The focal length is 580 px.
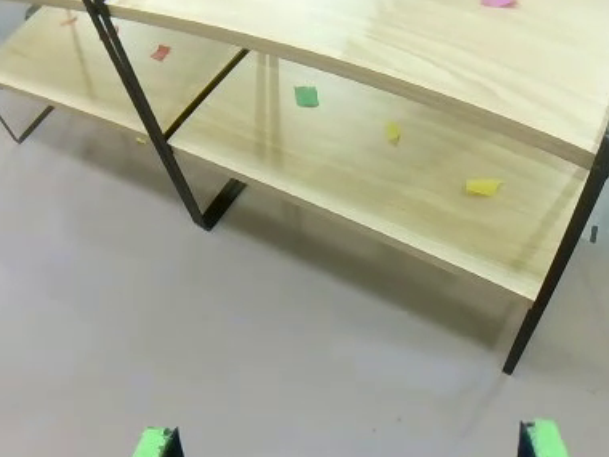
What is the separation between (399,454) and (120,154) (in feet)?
1.86

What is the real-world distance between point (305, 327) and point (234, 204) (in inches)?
7.78

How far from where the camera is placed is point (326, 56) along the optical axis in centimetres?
36.1

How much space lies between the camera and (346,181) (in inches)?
20.86

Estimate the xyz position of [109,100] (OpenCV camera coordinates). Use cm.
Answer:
(-22.7, -15.4, 64.3)

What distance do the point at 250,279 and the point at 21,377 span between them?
314 millimetres

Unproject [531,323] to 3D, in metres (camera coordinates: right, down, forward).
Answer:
(0.194, 0.078, 0.463)

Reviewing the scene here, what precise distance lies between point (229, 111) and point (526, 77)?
0.35 meters

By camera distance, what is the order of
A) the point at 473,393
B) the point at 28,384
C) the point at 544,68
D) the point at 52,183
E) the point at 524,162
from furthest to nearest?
the point at 52,183 → the point at 28,384 → the point at 473,393 → the point at 524,162 → the point at 544,68

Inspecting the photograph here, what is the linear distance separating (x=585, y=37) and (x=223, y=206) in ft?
1.62

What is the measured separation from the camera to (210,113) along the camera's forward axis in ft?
1.99

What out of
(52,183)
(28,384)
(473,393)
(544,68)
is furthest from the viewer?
(52,183)

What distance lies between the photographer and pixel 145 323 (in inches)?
25.96

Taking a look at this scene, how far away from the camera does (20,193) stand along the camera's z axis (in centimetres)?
81.0

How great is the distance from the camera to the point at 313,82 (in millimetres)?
609

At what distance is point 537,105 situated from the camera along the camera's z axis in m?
0.32

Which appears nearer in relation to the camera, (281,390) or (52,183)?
(281,390)

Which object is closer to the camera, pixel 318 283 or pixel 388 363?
pixel 388 363

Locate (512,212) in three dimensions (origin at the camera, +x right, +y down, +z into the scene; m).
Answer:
(0.183, -0.017, 0.490)

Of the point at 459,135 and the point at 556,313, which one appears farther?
the point at 556,313

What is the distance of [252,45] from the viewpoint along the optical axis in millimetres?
391

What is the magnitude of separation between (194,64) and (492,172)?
0.36m

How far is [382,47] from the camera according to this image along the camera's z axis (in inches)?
14.14
